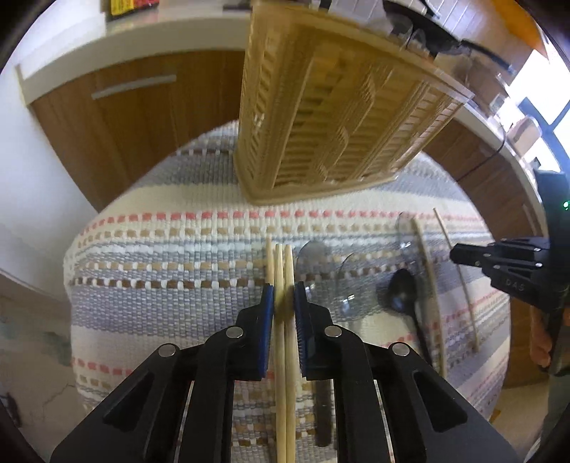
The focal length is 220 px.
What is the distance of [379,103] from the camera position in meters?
0.103

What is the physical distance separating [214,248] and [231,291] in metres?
0.035

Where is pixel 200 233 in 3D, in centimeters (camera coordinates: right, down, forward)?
(-6.6, -0.3, 16.1)

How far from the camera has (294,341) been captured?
11.6 cm

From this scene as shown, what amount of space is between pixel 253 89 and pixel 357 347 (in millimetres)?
136

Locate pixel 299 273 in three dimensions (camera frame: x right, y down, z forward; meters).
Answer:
(0.011, 0.027, 0.164)

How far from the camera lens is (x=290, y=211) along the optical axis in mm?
186

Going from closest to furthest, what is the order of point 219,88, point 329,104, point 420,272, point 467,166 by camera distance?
1. point 329,104
2. point 420,272
3. point 219,88
4. point 467,166

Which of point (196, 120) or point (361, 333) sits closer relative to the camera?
point (361, 333)

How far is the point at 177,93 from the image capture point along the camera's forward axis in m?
0.241

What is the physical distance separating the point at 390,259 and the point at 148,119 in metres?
0.391

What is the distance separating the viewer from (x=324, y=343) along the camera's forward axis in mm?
75

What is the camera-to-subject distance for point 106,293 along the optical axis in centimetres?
12.3

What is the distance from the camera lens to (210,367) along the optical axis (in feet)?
0.189

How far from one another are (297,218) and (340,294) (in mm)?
72

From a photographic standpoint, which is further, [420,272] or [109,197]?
[109,197]

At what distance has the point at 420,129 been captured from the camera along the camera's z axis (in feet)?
0.468

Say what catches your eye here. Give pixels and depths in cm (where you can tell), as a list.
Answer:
- beige slatted utensil basket [331, 118]: 11.0 cm
- white counter [124, 39]
- striped woven mat [178, 256]: 15.0 cm
- wooden cabinet [117, 125]: 24.9 cm
